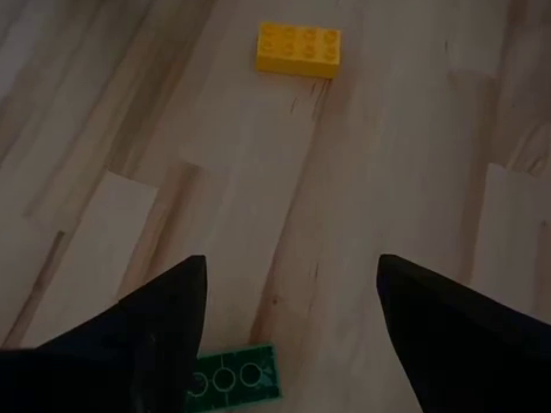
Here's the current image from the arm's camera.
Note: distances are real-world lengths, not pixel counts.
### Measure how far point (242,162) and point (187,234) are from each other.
Approximately 6.6 centimeters.

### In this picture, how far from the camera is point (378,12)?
33.2 centimeters, roughly.

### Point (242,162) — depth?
Approximately 28.2 centimeters.

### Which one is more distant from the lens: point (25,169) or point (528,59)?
Point (528,59), I'd say.

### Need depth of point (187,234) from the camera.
I'd say 26.3 centimeters.

